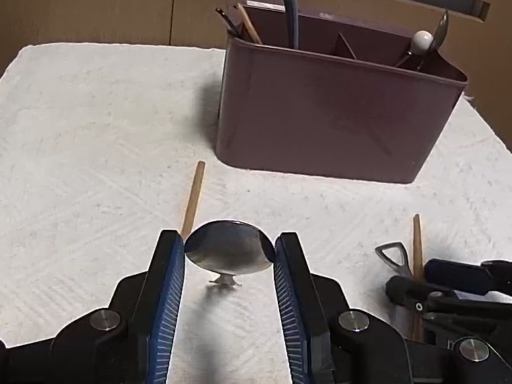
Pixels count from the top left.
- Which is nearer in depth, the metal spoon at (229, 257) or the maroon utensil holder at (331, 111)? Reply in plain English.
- Between the maroon utensil holder at (331, 111) and the metal spoon at (229, 257), the nearer to the camera turns out to be the metal spoon.
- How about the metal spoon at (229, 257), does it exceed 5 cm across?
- no
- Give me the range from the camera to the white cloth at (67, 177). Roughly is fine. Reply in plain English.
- Looking through the camera, the white cloth at (67, 177) is about 28 cm away.
